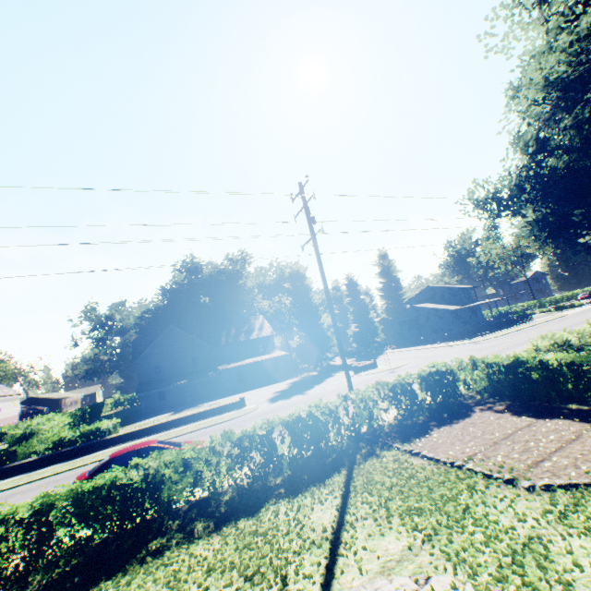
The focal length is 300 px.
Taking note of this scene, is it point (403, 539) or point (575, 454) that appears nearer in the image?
point (403, 539)

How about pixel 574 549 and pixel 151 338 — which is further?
pixel 151 338

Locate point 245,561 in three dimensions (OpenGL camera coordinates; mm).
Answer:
(-1033, -5466, -6062)

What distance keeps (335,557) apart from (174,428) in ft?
66.6

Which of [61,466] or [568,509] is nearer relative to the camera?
[568,509]

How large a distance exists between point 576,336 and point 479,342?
1761 cm

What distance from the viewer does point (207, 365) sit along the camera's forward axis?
43.9 m

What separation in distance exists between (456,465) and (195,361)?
133ft

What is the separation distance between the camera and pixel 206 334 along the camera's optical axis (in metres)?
47.2

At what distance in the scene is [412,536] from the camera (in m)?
5.73

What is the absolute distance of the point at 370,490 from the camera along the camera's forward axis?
761 centimetres

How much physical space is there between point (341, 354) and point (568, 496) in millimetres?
8472

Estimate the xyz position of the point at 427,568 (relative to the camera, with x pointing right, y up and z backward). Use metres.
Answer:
(2.20, -4.56, -4.93)

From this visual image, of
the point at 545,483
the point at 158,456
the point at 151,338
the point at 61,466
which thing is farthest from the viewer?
the point at 151,338

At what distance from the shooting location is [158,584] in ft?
19.7

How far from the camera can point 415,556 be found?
206 inches

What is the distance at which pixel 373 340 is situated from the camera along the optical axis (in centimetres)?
5541

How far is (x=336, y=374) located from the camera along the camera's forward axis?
3431 cm

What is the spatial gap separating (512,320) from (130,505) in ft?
164

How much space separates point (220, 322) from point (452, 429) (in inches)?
1746

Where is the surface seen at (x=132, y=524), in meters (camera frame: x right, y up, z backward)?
(-4.70, -6.62, -8.52)

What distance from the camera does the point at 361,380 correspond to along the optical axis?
25422 millimetres

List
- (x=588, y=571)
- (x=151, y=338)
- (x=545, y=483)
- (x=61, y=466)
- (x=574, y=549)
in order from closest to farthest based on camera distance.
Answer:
1. (x=588, y=571)
2. (x=574, y=549)
3. (x=545, y=483)
4. (x=61, y=466)
5. (x=151, y=338)
